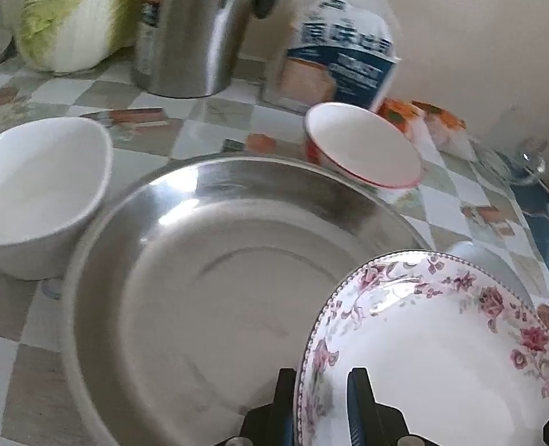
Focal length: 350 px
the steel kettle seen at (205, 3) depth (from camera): 304mm.
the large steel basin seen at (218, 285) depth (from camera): 209mm.
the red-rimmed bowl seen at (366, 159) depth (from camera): 344mm.
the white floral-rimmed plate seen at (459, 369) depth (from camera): 150mm.
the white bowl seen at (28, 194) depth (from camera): 238mm.
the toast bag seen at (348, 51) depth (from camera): 336mm.
